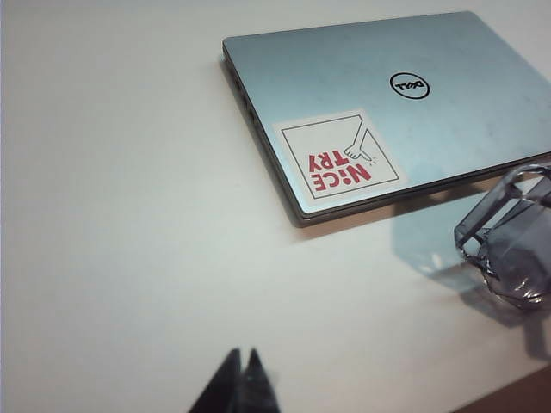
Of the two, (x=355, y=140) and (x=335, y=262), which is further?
(x=355, y=140)

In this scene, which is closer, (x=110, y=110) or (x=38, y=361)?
(x=38, y=361)

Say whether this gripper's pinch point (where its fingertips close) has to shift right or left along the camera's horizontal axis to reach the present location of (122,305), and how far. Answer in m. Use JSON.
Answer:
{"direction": "left", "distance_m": 0.096}

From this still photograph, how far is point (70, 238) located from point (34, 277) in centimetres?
3.4

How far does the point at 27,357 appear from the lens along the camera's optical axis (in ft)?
0.765

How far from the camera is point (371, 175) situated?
31.9cm

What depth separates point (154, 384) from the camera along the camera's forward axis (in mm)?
233

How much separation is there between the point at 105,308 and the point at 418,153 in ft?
0.890

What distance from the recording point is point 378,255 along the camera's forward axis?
11.76 inches

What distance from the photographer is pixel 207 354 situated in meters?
0.245

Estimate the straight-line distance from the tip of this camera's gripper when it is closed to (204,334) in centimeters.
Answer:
16.8

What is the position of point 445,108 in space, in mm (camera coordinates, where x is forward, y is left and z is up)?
(376, -156, 95)

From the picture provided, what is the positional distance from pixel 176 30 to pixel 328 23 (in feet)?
0.595

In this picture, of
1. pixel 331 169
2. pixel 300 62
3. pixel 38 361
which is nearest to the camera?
pixel 38 361

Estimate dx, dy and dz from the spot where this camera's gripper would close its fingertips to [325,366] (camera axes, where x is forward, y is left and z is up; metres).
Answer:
(0.153, -0.036, -0.063)

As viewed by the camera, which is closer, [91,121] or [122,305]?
[122,305]

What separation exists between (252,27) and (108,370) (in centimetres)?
38.5

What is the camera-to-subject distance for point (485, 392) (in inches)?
9.85

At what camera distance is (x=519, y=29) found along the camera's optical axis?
1.708 ft

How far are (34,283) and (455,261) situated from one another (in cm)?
30.1

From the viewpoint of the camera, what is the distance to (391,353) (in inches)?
10.15

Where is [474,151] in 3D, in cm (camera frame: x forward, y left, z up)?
(34.8, -17.0, 5.0)

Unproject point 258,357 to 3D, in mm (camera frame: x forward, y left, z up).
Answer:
(247, 15, -95)

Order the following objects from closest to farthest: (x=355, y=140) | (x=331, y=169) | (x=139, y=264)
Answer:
(x=139, y=264), (x=331, y=169), (x=355, y=140)

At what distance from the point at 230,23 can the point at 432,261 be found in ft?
1.137

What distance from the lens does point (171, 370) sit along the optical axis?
0.780 feet

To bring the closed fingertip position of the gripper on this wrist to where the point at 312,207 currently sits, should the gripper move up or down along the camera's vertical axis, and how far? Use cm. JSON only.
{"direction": "up", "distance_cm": 3.8}
